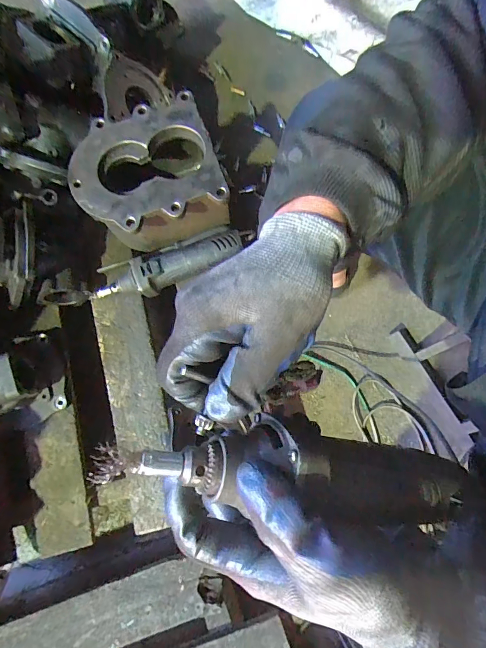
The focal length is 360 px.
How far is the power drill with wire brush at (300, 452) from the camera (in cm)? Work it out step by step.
Edge pixels: (92, 457), (469, 481)
Real span across the line of sight ≈ 24.6 cm
Span in the image = √((469 - 92)² + (481 - 457)²) = 378 px
Depth = focal length · real span / span in the image = 360 · 24.6 / 378 = 23.4 cm
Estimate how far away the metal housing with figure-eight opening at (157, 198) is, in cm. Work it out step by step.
Edge pixels: (72, 196), (212, 143)
Real span across the line of sight ≈ 25.9 cm
Span in the image = √((212 - 72)² + (196 - 143)²) = 150 px
Depth = focal length · real span / span in the image = 360 · 25.9 / 150 = 62.2 cm
